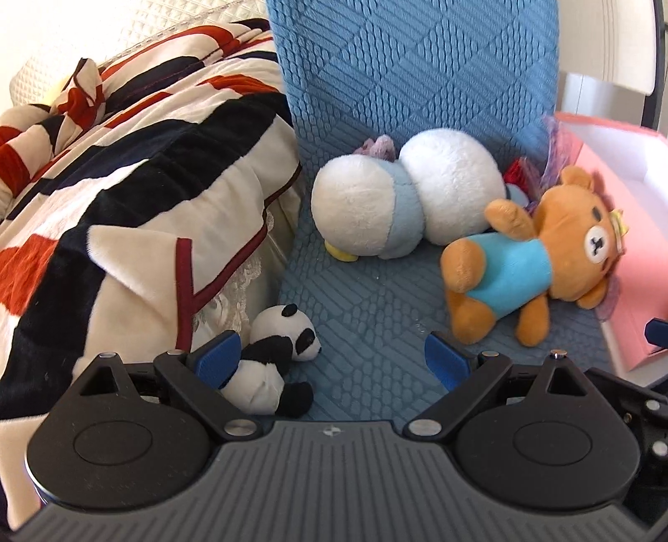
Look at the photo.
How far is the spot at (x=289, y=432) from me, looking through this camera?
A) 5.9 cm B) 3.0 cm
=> A
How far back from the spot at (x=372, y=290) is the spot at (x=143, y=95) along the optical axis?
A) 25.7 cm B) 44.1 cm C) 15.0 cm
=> A
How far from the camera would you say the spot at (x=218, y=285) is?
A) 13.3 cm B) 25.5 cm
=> B
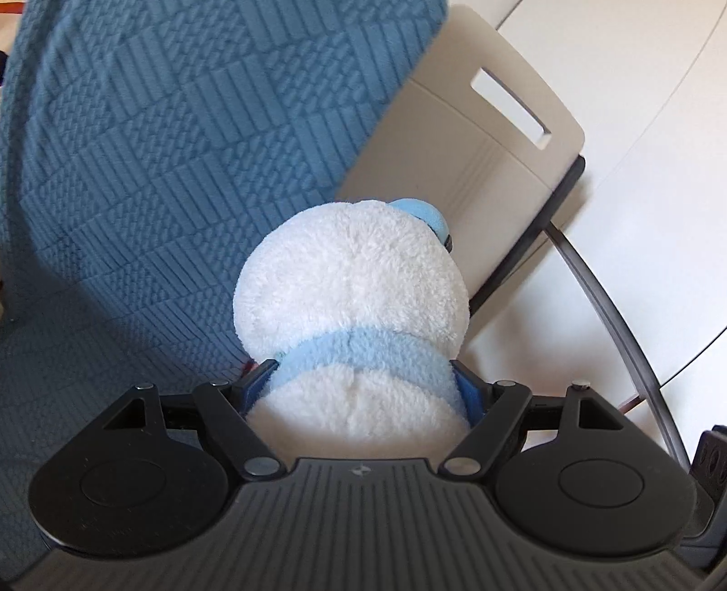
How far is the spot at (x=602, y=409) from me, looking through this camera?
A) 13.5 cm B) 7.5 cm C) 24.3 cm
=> B
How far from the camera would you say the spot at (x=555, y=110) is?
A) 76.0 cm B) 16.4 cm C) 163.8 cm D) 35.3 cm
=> D
